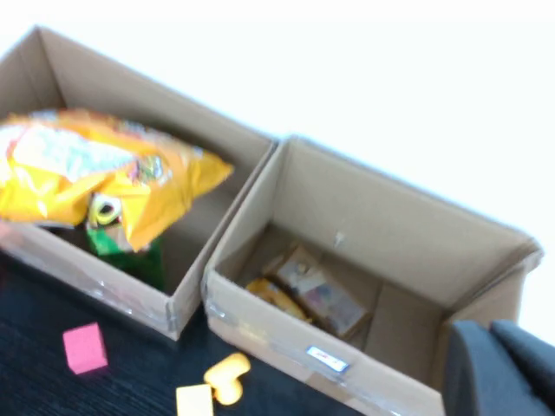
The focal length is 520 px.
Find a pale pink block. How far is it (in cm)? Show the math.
Pixel: (85, 353)
Endpoints: (79, 327), (90, 370)
Size in the image = sqrt((90 - 79)**2 + (370 - 327)**2) = 44 px
Actual size ~ 5.1 cm
Distance from the camera = focal length * actual size / size in the image = 520 * 5.1 / 44 = 60.3 cm
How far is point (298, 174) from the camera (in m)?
0.60
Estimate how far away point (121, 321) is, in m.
0.62
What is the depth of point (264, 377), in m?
0.62
